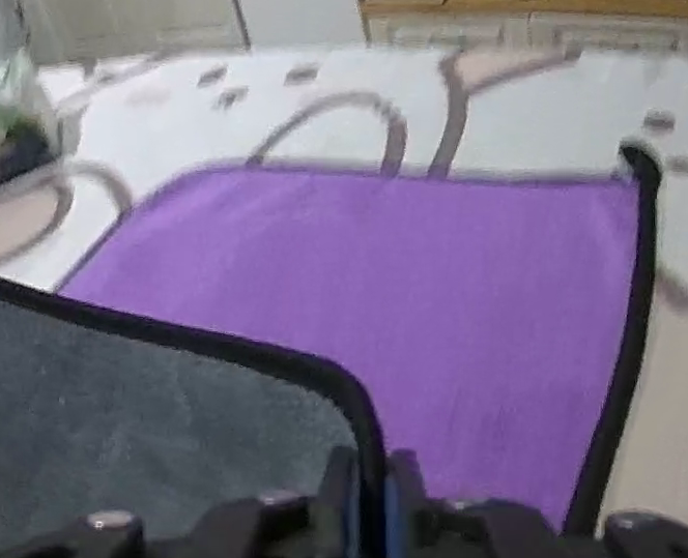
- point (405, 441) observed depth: 27.4 cm.
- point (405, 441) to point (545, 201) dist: 15.4 cm.
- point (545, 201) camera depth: 36.7 cm.
